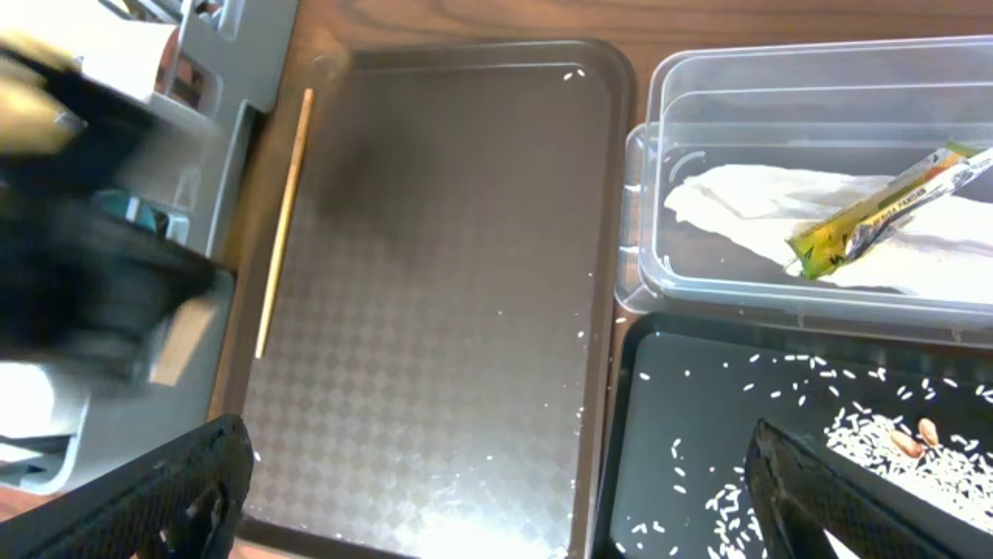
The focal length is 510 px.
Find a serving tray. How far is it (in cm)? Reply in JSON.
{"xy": [452, 250], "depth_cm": 39.2}
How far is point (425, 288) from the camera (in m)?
0.392
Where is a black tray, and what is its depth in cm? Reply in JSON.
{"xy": [667, 513], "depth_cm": 32.1}
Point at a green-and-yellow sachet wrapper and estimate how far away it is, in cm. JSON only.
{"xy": [885, 210], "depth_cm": 27.8}
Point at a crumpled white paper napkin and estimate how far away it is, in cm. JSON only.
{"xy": [753, 204], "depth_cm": 32.2}
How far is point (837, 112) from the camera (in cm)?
30.5
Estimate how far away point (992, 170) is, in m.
0.308
